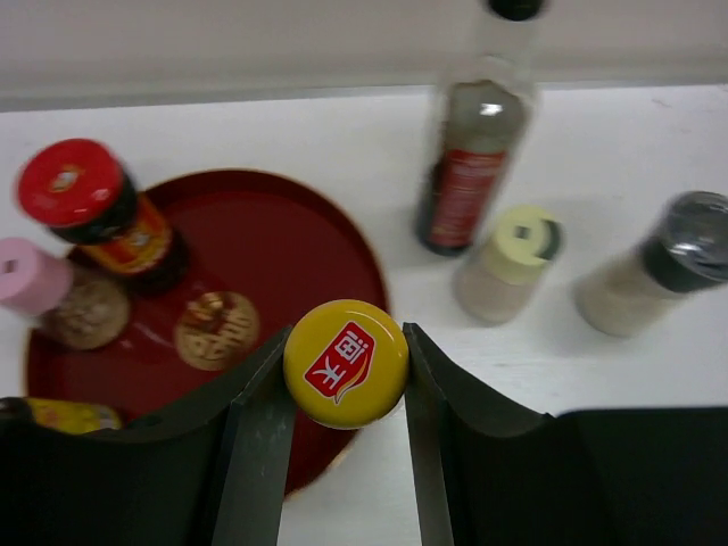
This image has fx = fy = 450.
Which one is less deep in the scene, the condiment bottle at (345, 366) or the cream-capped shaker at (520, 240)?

the condiment bottle

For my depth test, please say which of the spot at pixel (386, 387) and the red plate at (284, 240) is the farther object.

the red plate at (284, 240)

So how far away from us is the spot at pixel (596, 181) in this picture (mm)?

443 mm

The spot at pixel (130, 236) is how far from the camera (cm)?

32.2 cm

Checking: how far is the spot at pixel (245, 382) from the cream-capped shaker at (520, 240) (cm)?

24.7 cm

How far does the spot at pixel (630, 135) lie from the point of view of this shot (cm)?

46.4 cm

